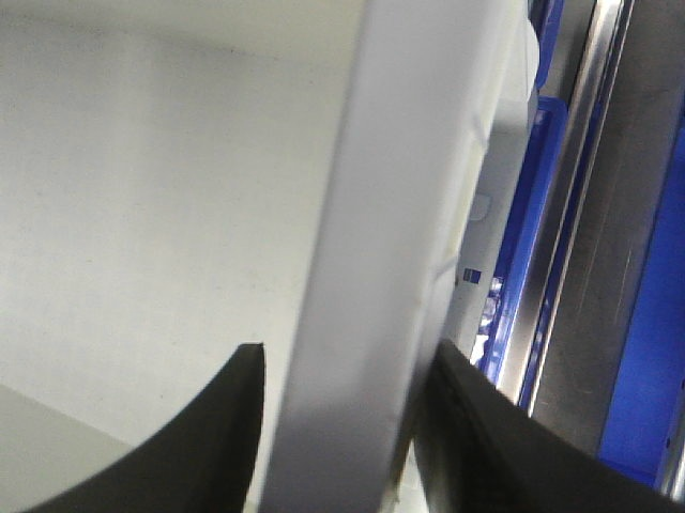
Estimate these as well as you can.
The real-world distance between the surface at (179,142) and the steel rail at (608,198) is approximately 24.5 centimeters.
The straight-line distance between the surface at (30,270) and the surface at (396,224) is 35.1 centimeters.
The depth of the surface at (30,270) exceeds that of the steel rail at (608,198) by 7.5 centimeters.
